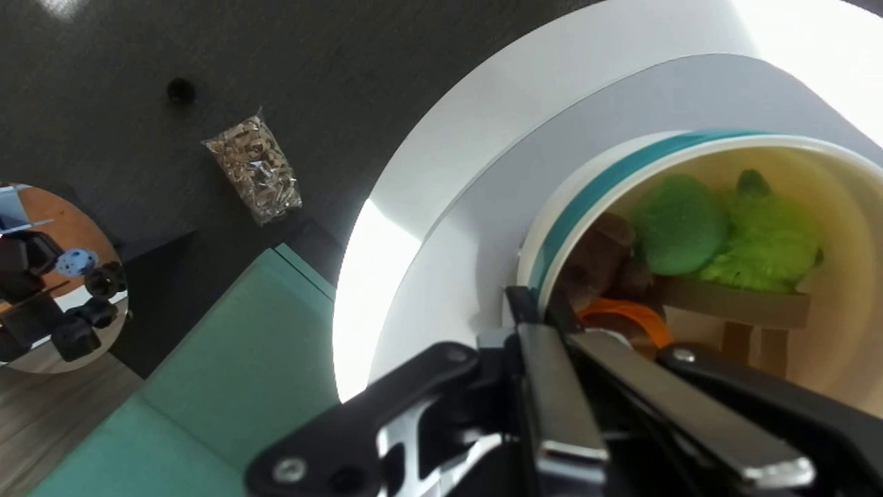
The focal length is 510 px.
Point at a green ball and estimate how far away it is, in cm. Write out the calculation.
Position in the image: (681, 223)
Edge pixels: (645, 255), (714, 195)
Span in the image = sqrt((714 - 645)^2 + (255 - 195)^2) = 91 px
Physical span: about 3.1 cm
Depth = focal length * physical span / span in the image = 510 * 3.1 / 91 = 17.4 cm
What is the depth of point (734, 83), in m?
0.220
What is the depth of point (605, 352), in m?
0.122
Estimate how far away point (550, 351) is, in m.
0.120
